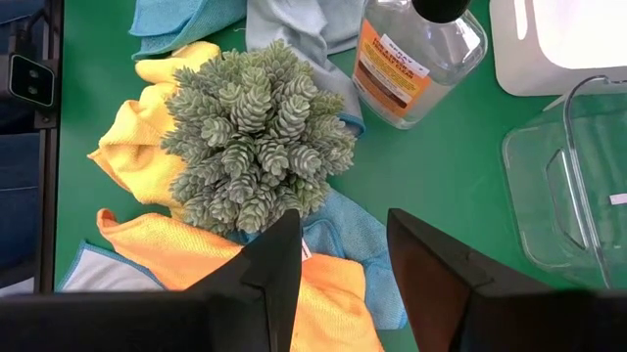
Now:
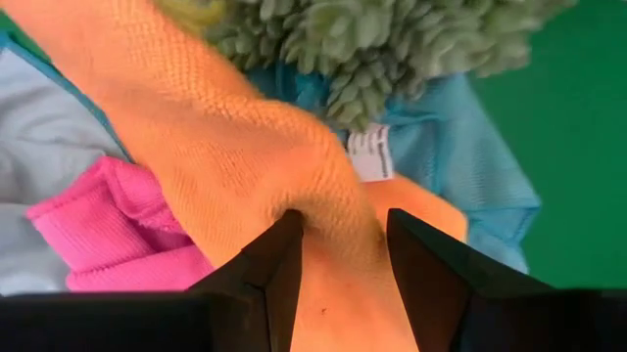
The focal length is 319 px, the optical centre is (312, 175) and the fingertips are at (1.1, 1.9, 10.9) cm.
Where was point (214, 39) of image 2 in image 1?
[209, 228]
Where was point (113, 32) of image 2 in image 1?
[173, 240]
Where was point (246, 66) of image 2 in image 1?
[224, 234]
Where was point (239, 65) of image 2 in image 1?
[221, 234]
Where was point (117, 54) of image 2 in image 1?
[173, 246]
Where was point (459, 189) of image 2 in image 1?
[355, 249]
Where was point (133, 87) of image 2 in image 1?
[181, 257]
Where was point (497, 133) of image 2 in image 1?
[369, 211]
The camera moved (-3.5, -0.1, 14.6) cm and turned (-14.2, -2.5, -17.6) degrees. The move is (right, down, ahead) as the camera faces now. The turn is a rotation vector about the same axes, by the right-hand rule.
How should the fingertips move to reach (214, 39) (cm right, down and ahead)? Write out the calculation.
Match in image 1: (209, 228)
Lens distortion: small
Without the rotation = (209, 228) rotated by (14.2, 2.5, 17.6) degrees = (225, 118)
Disparity in y = 118 − 39 = 79 px
Pixels from centre = 118 − 175 = -57 px
Depth = (focal length × move down − pixels from centre × move ahead) ÷ disparity = (319 × (-0.1) − (-57) × 14.6) ÷ 79 = (-31.9 − (-832.2)) ÷ 79 = 800.3 ÷ 79 = 10.1 cm
Right of the camera = (x − centre x) × depth ÷ focal length = (214 − 312) × 10.1 ÷ 319 = -3.1 cm
Down from the camera = (y − centre y) × depth ÷ focal length = (39 − 175) × 10.1 ÷ 319 = -4.3 cm
From the fingertips = (right, down, depth) − fingertips = (-3.1, -4.3, 10.1) − (1.1, 1.9, 10.9) = (-4.2, -6.2, -0.8) cm
If I closed now, would that point be between the fingertips? no
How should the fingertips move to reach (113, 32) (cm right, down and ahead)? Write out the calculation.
Match in image 1: (173, 240)
Lens distortion: small
Without the rotation = (173, 240) rotated by (14.2, 2.5, 17.6) degrees = (189, 119)
Disparity in y = 119 − 32 = 87 px
Pixels from centre = 119 − 175 = -56 px
Depth = (focal length × move down − pixels from centre × move ahead) ÷ disparity = (319 × (-0.1) − (-56) × 14.6) ÷ 87 = (-31.9 − (-817.6)) ÷ 87 = 785.7 ÷ 87 = 9.0 cm
Right of the camera = (x − centre x) × depth ÷ focal length = (113 − 312) × 9.0 ÷ 319 = -5.6 cm
Down from the camera = (y − centre y) × depth ÷ focal length = (32 − 175) × 9.0 ÷ 319 = -4.0 cm
From the fingertips = (right, down, depth) − fingertips = (-5.6, -4.0, 9.0) − (1.1, 1.9, 10.9) = (-6.7, -5.9, -1.9) cm
If I closed now, would that point be between the fingertips? no
